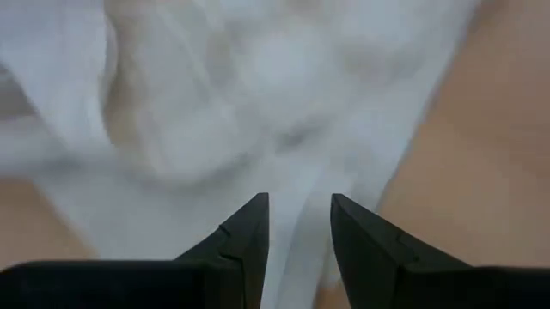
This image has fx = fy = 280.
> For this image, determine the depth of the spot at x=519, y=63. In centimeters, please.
15.5
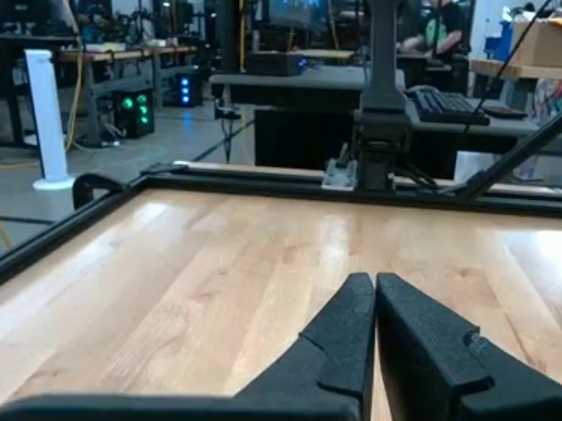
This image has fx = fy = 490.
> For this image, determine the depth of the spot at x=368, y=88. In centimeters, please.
72.6
